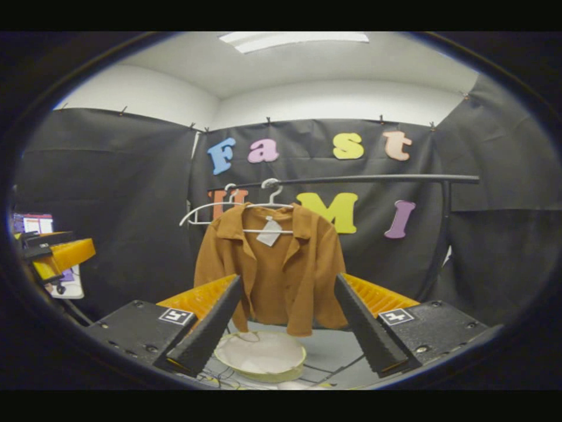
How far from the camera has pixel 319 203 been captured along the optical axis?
40.14 inches

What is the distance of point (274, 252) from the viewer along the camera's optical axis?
0.515 m

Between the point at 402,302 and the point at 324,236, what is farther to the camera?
the point at 324,236

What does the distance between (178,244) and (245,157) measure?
0.848m

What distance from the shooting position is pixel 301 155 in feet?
3.419

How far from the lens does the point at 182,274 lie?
1.093m

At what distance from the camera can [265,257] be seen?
0.519 meters

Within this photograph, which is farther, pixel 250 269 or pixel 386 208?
pixel 386 208

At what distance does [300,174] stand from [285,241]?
25.58 inches

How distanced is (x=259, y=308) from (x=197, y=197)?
1.036 meters

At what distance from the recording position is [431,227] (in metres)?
0.758

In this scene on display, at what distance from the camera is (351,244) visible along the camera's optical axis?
3.114 feet

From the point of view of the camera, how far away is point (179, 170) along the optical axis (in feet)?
3.531

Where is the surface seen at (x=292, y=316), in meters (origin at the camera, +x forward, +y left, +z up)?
(0.490, -0.035, -0.397)

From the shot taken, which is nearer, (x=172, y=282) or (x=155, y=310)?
(x=155, y=310)

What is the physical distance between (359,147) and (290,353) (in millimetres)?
1308

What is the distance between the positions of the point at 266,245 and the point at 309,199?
0.593 meters

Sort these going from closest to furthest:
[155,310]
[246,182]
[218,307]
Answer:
[155,310] → [218,307] → [246,182]

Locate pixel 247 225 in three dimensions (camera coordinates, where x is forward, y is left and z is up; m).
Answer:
(0.522, 0.098, -0.049)

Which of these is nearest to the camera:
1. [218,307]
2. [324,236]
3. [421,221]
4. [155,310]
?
[155,310]

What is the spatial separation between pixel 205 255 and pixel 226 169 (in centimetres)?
87.8

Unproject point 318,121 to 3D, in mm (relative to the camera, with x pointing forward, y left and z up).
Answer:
(995, -237, 671)

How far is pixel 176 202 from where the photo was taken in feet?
3.636
